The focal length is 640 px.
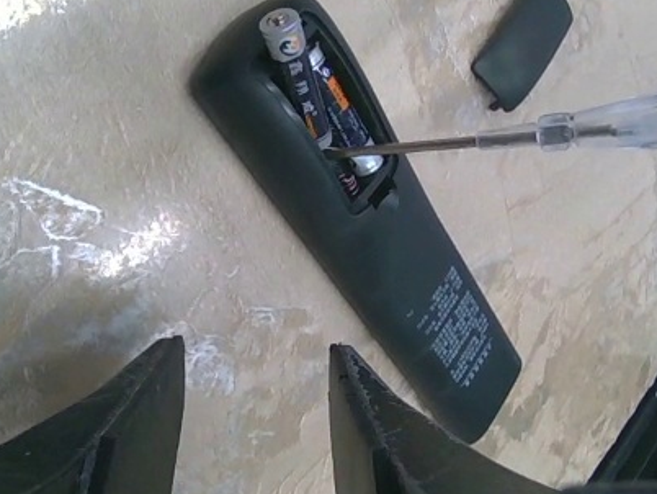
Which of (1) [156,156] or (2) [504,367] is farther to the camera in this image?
(2) [504,367]

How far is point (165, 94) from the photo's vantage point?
0.17 metres

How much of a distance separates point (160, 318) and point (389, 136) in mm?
90

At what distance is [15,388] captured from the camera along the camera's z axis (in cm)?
15.0

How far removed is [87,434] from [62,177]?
8.5 centimetres

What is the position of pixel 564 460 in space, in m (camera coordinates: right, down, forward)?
(0.123, 0.112, 0.338)

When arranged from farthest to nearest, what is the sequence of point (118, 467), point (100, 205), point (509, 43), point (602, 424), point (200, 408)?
point (602, 424)
point (509, 43)
point (200, 408)
point (100, 205)
point (118, 467)

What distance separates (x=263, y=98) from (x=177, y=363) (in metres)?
0.07

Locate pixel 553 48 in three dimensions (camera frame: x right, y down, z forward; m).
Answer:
(0.093, -0.083, 0.271)

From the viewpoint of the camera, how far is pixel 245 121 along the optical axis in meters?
0.17

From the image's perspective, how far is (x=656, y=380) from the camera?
41.3cm

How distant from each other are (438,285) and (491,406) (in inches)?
2.47

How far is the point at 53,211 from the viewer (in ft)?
0.50

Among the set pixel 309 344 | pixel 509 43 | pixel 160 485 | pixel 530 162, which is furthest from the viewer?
pixel 530 162

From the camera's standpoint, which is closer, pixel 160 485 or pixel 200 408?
pixel 160 485

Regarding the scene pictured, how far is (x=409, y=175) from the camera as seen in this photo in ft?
0.70

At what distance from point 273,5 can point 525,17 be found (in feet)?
0.44

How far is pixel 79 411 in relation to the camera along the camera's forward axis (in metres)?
0.10

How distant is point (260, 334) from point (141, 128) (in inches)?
2.86

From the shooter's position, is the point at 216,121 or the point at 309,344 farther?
the point at 309,344

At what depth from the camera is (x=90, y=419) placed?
3.70 inches

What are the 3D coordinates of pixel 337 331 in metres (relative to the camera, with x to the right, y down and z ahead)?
(0.003, 0.029, 0.221)

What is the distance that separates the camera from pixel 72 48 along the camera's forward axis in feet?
0.50
